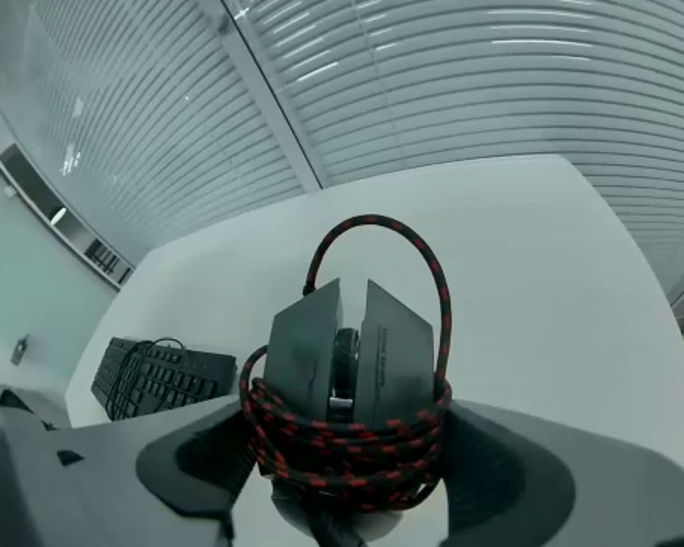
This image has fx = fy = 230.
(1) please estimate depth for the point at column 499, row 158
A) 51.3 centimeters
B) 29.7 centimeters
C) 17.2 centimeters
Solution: B) 29.7 centimeters
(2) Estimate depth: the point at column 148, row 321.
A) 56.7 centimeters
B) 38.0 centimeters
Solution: B) 38.0 centimeters
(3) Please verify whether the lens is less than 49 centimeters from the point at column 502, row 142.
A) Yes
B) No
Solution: A) Yes
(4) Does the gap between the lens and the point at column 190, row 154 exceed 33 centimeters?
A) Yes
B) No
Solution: A) Yes
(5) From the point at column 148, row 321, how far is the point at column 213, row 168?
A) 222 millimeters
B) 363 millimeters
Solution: B) 363 millimeters
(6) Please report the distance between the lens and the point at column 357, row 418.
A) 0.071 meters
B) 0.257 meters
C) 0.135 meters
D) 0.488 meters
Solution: A) 0.071 meters
